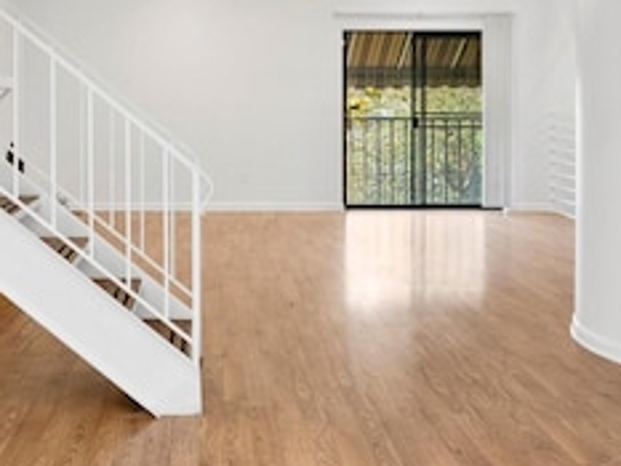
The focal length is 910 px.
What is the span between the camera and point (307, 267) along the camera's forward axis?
666cm

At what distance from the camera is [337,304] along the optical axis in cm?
549

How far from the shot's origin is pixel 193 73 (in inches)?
372

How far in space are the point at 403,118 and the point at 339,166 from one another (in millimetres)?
1029

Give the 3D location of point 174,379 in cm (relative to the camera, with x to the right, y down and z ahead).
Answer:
(-52, 54, 352)

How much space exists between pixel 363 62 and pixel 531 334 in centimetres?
568

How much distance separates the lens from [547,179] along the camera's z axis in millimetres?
10101

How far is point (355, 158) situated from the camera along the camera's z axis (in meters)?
10.1

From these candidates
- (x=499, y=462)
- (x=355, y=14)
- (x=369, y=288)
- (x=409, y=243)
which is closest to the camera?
(x=499, y=462)

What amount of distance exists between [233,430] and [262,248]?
4.06m

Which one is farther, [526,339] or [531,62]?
[531,62]

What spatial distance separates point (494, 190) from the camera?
10.3 m

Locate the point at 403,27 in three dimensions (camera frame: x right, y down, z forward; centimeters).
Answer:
(100, -224, 989)

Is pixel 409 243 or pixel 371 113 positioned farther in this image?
pixel 371 113

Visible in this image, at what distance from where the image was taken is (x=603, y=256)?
4.52 m

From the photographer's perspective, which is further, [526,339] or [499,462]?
[526,339]

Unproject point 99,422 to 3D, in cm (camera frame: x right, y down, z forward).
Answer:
(-79, 69, 346)

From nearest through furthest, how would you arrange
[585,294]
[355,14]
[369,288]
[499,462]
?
[499,462] < [585,294] < [369,288] < [355,14]

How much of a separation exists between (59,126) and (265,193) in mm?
2280

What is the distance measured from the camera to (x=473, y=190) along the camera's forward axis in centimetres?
1039

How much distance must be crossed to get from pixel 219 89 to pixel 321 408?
6309mm

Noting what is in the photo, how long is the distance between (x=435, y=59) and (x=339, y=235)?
118 inches

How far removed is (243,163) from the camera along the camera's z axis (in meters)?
9.65
